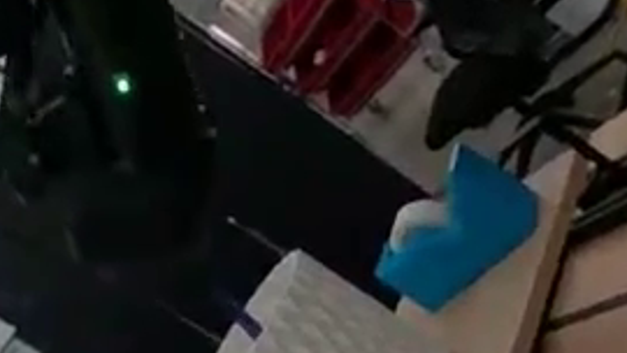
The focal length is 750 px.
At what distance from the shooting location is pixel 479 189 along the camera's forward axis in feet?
1.570

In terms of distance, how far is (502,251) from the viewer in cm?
47.9

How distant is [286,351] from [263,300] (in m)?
0.060

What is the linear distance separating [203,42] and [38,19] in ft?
4.822

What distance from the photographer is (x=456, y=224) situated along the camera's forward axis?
48.3 cm

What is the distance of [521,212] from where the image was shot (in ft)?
1.560

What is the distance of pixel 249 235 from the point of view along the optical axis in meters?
2.101

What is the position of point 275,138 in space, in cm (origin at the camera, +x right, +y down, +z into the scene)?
(-9.4, -8.9, 189.3)

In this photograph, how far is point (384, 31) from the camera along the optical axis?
3527 mm

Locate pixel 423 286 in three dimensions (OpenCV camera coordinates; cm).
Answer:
(7.6, 7.7, 51.3)

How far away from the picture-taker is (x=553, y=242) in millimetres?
450

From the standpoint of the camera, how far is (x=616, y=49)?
2.638 metres

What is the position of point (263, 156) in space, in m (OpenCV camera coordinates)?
(-0.126, -0.044, 1.930)

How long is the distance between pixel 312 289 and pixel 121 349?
8.559 ft

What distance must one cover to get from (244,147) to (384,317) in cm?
150.5

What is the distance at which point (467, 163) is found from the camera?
48.5 cm
